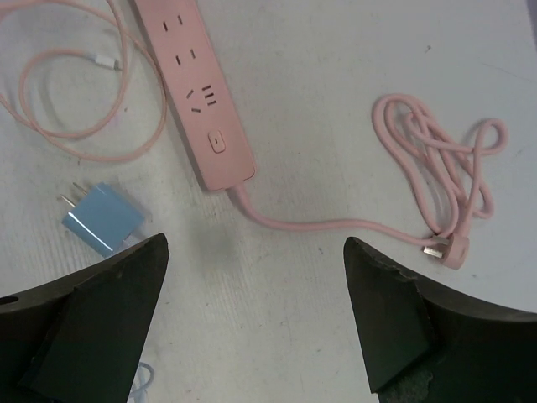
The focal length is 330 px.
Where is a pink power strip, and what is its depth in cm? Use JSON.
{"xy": [189, 65], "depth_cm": 26.0}
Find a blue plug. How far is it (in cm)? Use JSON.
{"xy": [103, 220], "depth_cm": 24.3}
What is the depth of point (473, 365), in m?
0.059
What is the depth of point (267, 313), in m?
0.304
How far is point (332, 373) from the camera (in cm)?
32.0
